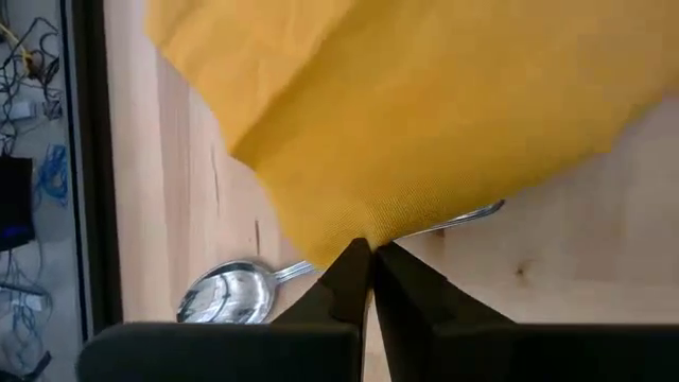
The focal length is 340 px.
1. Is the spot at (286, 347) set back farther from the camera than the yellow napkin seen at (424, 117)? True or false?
false
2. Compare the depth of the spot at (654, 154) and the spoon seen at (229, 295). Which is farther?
spoon seen at (229, 295)
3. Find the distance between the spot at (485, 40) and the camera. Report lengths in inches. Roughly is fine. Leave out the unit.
5
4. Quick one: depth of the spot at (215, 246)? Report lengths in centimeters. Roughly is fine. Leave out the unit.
20
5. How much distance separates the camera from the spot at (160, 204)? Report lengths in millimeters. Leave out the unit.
220
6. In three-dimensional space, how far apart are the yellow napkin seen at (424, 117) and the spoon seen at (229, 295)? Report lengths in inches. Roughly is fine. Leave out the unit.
5
